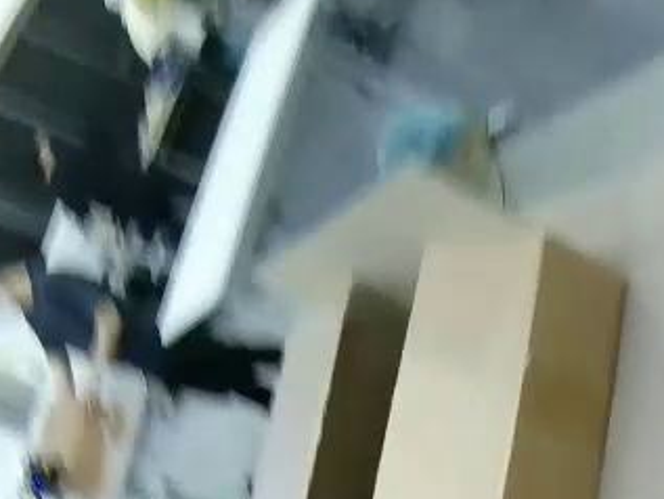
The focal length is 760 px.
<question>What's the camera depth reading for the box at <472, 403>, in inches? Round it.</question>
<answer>23 in</answer>
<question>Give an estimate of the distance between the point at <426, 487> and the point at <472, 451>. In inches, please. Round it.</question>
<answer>2 in</answer>
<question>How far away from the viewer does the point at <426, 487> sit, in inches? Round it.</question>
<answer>23 in</answer>
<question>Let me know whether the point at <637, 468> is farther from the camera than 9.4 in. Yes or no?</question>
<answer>Yes</answer>
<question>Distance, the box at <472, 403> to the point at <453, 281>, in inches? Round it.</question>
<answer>4 in</answer>
